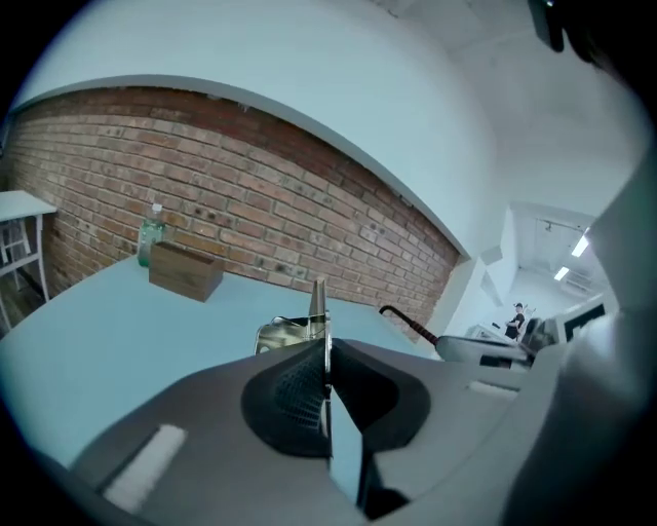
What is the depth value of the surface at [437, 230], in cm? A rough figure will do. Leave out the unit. 103
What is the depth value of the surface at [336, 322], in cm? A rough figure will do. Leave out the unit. 59
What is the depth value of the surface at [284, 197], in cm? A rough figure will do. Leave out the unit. 60
